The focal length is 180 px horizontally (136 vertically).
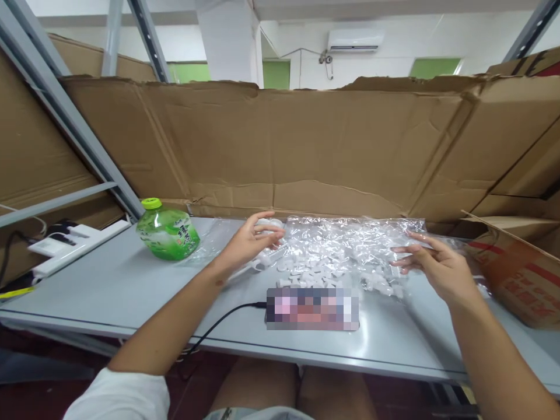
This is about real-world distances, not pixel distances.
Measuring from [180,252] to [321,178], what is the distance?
43.7 cm

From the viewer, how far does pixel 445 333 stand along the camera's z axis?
29.8cm

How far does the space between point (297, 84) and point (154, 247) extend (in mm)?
3627

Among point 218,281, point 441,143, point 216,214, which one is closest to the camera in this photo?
point 218,281

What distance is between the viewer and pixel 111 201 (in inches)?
24.88

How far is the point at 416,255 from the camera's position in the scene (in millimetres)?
279

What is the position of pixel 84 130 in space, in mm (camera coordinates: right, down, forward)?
(-481, -258, 473)

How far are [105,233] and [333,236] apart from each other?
2.087 feet

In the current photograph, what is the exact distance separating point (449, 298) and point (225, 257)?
0.329 m

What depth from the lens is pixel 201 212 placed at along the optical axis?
0.635 m

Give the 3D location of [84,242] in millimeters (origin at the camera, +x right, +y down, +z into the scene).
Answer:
(-502, 110, 499)

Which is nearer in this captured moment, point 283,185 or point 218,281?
point 218,281

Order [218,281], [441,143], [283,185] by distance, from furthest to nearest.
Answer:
[283,185] → [441,143] → [218,281]

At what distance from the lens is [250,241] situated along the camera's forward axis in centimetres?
29.6

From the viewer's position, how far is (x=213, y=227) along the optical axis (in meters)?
0.570

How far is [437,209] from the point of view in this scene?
49.2 cm

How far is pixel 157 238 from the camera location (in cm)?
39.2

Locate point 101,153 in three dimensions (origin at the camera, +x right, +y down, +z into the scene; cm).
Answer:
(-48.3, -20.2, 51.8)

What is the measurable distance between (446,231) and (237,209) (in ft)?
2.169

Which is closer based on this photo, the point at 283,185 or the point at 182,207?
the point at 283,185

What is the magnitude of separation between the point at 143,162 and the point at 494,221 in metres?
0.940

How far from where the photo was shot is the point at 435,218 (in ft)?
1.685
